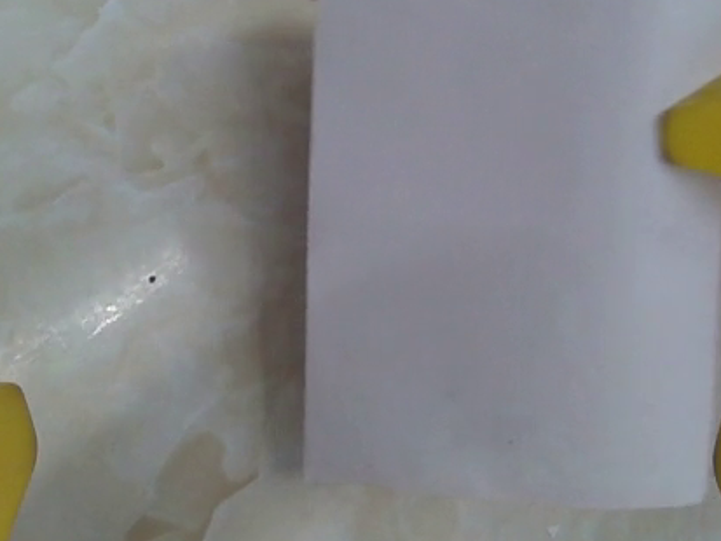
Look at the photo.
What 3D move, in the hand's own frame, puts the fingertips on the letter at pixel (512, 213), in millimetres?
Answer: right: 39 mm, then down: 22 mm, then forward: 99 mm
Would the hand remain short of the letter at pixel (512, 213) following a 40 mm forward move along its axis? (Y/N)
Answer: Y
